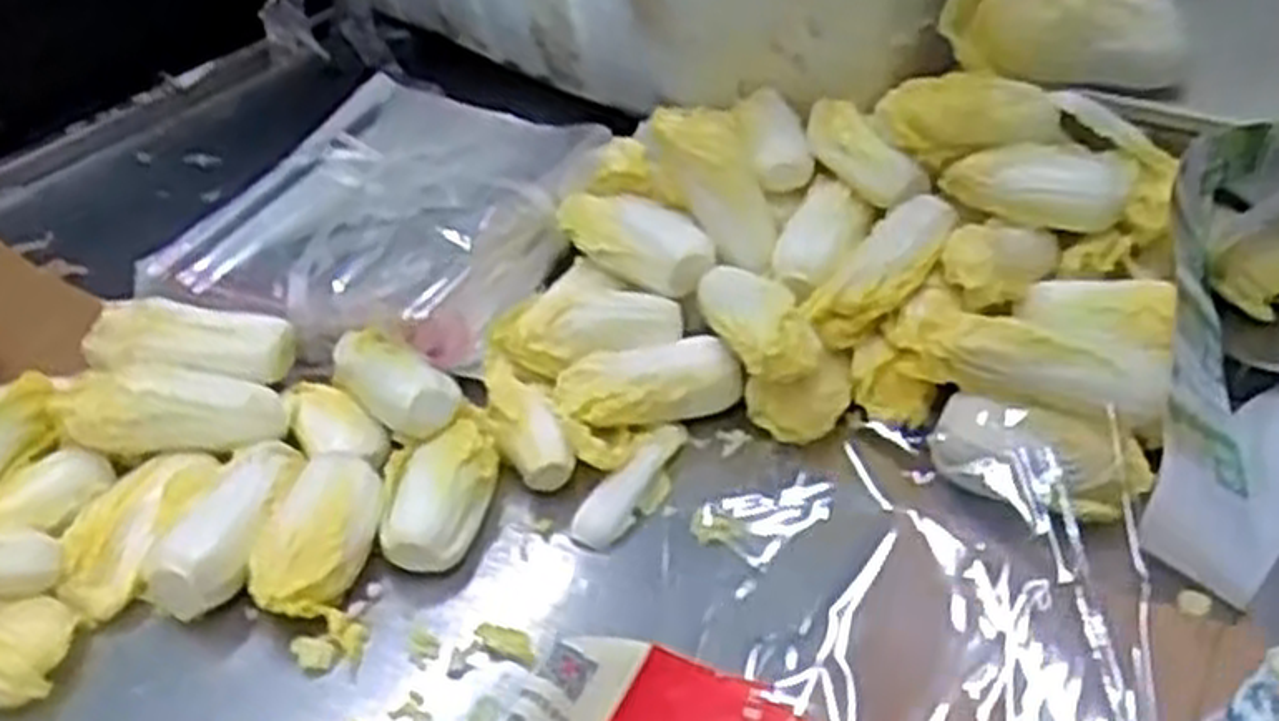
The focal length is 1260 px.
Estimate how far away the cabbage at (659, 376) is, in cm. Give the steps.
Edges: (554, 399), (741, 368)
Physical size ~ 11.6 cm
Size in the image = sqrt((741 - 554)**2 + (399 - 368)**2) = 190 px
Distance = focal length * physical size / size in the image = 1260 * 11.6 / 190 = 76.9 cm
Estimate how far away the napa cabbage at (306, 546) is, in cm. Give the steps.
Edges: (363, 459), (271, 612)
Physical size ~ 9.7 cm
Size in the image = sqrt((363 - 271)**2 + (612 - 459)**2) = 179 px
Distance = focal length * physical size / size in the image = 1260 * 9.7 / 179 = 68.3 cm
